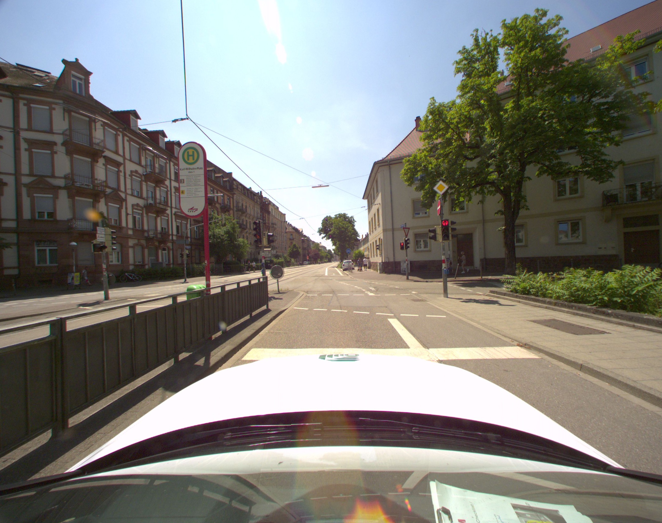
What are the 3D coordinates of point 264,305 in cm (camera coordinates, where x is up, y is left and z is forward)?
(-132, 210, 735)

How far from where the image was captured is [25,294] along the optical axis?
1666 cm

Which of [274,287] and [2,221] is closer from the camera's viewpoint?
[274,287]

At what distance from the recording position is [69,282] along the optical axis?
18.6 metres

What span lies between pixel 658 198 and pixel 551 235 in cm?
492

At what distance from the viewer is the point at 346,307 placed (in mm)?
8113

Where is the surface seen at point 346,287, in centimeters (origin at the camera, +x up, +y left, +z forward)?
(-153, -59, 1374)

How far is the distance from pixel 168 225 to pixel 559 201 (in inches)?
1569

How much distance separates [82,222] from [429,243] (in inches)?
1204

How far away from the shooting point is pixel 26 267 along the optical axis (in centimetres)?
1983

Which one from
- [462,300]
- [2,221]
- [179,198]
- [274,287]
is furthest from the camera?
[2,221]

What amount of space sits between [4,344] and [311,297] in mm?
7961

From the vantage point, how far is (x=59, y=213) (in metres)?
20.7

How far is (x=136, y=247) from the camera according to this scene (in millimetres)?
27108

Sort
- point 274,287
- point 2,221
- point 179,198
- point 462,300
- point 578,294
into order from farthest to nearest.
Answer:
point 2,221
point 274,287
point 462,300
point 578,294
point 179,198

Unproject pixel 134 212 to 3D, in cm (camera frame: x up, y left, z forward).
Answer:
(503, 2175, 2676)

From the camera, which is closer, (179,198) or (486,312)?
(179,198)

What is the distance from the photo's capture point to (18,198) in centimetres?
1973

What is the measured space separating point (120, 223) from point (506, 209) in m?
33.6

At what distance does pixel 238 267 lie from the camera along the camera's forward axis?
40.5 metres

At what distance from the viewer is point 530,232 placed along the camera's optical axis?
18101 mm

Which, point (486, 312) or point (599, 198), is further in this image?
point (599, 198)

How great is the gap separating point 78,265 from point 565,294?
104 feet
